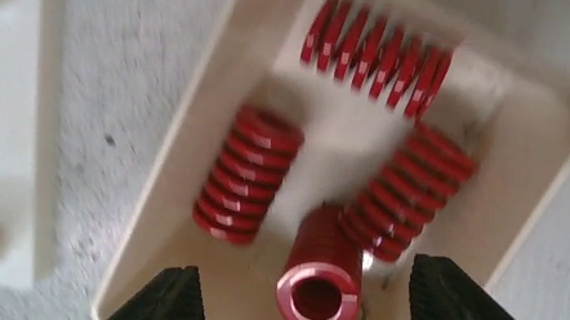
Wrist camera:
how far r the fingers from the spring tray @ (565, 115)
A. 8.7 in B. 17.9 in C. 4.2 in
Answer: C. 4.2 in
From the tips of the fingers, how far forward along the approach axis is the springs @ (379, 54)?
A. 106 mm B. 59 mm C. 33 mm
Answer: A. 106 mm
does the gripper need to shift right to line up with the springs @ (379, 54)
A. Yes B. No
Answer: A. Yes
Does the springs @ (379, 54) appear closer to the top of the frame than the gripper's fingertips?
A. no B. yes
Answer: B. yes
